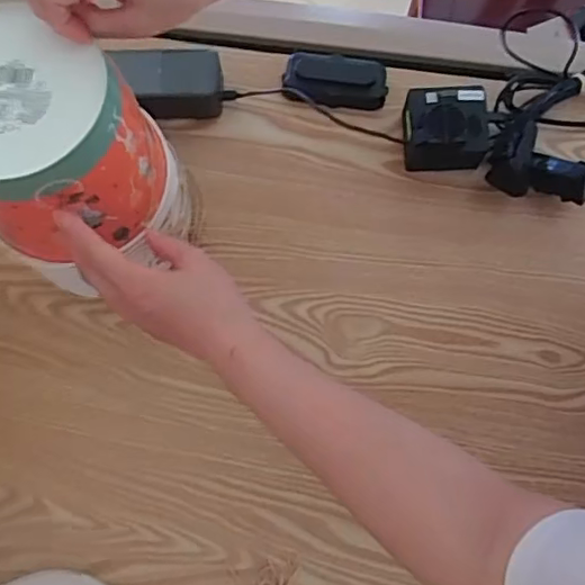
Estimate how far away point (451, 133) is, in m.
0.612
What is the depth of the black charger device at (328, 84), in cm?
66.4
